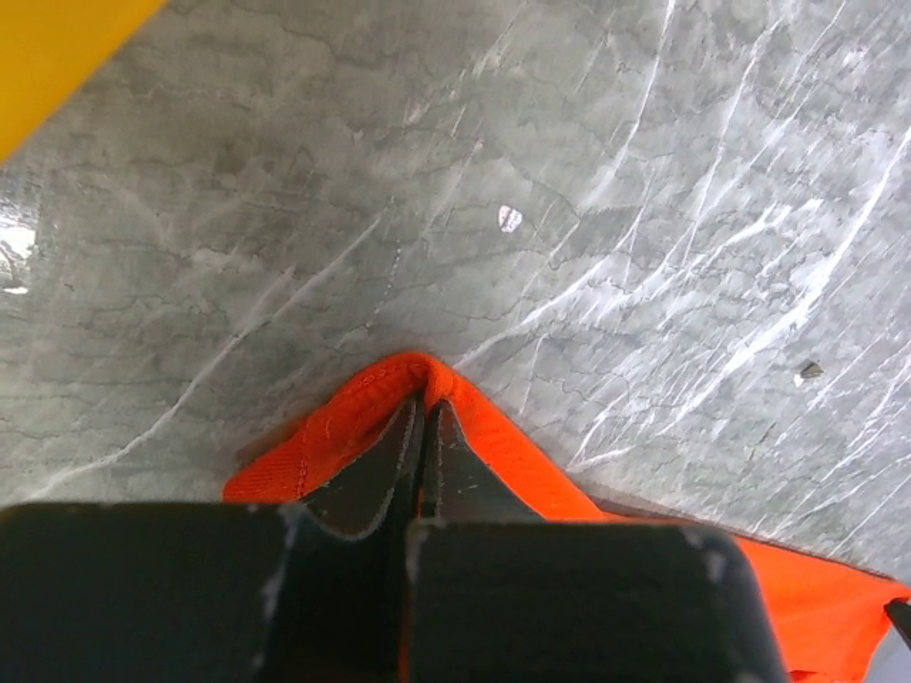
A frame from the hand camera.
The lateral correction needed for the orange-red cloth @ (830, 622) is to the right.
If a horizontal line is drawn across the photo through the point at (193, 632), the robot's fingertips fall above it.
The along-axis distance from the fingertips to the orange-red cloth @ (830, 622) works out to 26 millimeters.
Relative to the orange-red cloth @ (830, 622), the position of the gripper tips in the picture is higher.
